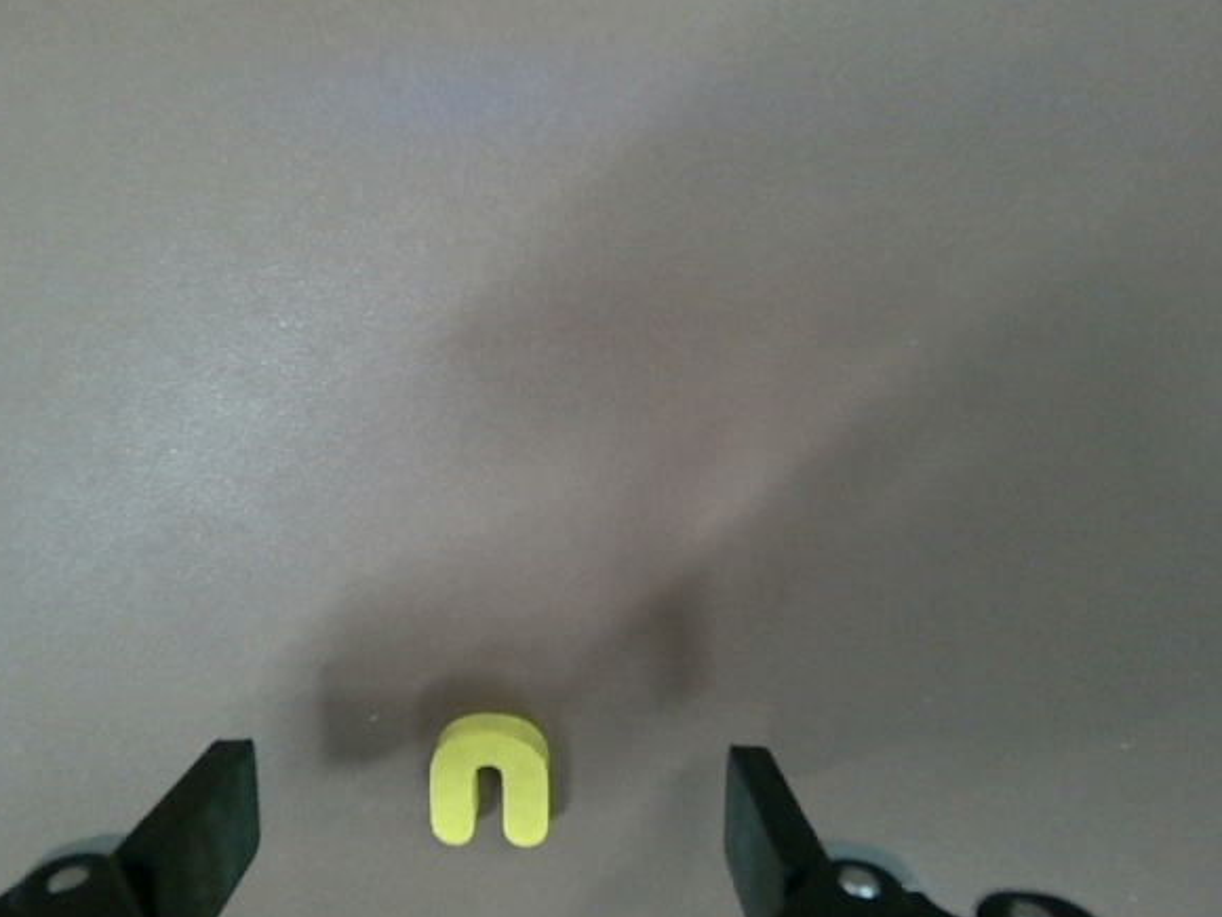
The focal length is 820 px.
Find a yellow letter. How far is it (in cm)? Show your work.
Pixel: (508, 745)
Opposite edges: (430, 779), (548, 779)
Size in pixels = 548 − 430 = 118 px
Real size ≈ 2.3 cm
Depth = focal length × real size / size in pixels = 820 × 2.3 / 118 = 16.0 cm
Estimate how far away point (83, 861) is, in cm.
11.0
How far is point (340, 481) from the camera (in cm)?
15.8
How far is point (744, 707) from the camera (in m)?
0.16
